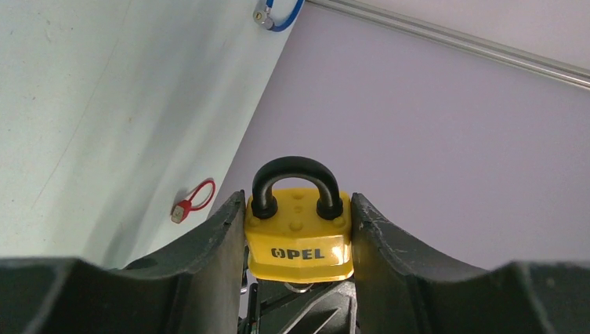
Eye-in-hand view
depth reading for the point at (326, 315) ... 205 mm
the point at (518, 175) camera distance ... 730 mm
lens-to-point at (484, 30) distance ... 746 mm
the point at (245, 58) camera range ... 632 mm
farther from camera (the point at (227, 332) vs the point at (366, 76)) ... The point at (366, 76)
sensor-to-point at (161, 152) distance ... 497 mm
